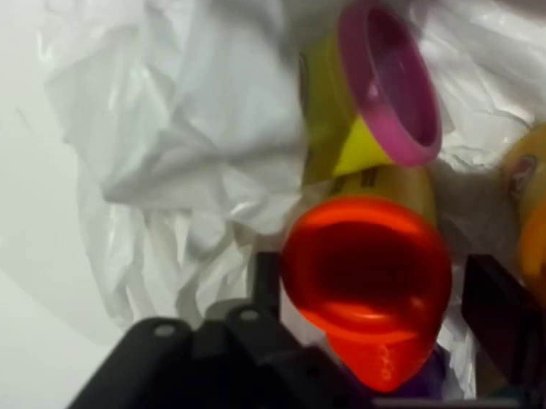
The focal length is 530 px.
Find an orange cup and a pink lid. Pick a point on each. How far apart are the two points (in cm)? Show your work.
Orange cup: at (364, 252), depth ≈ 15.2 cm
Pink lid: at (380, 55), depth ≈ 15.0 cm
Difference in the image plane ≈ 5.6 cm
Depth difference = 15.2 - 15.0 = 0.2 cm
Total distance = √(difference in the image plane² + depth difference²) = √(5.6² + 0.2²) = 5.6 cm
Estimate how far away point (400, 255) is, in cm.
14.9
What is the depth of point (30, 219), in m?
0.26
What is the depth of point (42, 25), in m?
0.20
